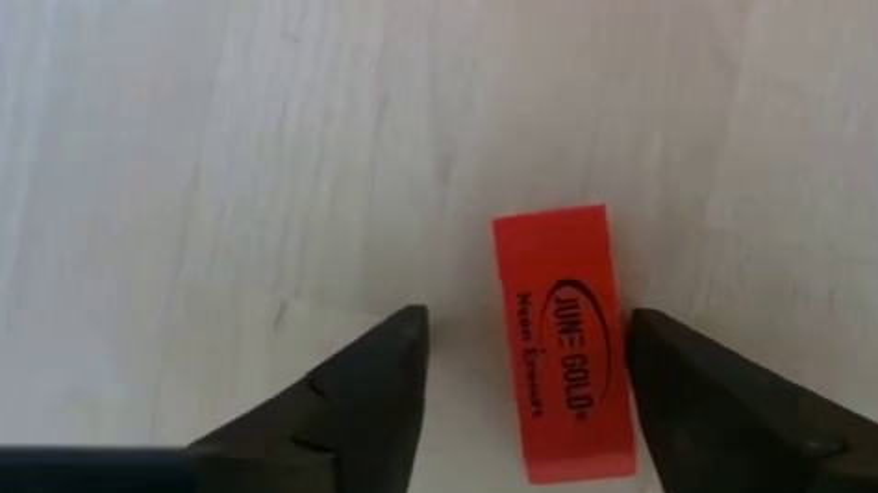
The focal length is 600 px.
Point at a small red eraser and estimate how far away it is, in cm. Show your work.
Position in the image: (552, 243)
Edges: (548, 211), (584, 479)
Apparent size = sqrt((584 - 548)^2 + (479 - 211)^2) = 270 px
Real size ≈ 4.4 cm
Depth = focal length * real size / apparent size = 600 * 4.4 / 270 = 9.8 cm
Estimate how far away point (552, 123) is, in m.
0.10
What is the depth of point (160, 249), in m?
0.11
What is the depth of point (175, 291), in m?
0.11
